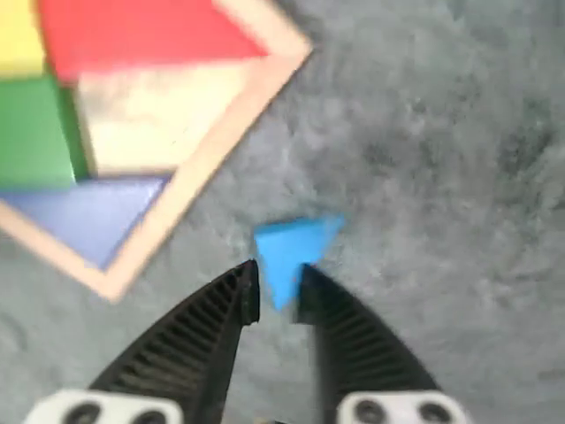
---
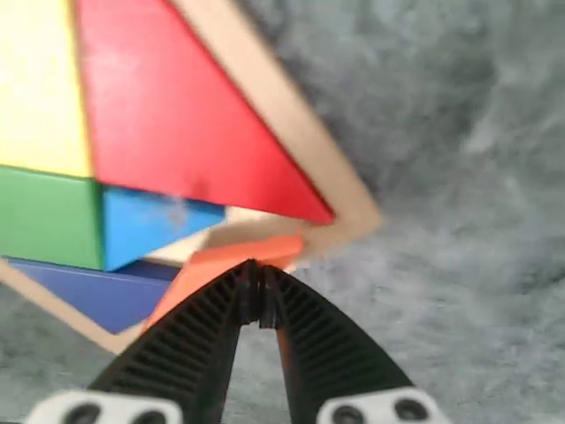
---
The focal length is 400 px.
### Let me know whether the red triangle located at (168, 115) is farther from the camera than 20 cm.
Nope.

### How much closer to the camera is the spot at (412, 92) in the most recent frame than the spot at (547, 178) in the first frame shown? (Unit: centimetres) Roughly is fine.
4 cm.

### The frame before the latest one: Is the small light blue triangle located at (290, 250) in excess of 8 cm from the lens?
Yep.

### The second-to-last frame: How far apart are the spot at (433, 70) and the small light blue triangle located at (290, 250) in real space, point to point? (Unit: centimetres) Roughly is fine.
8 cm.

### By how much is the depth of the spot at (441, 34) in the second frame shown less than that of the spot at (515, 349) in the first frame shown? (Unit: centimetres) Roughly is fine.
7 cm.

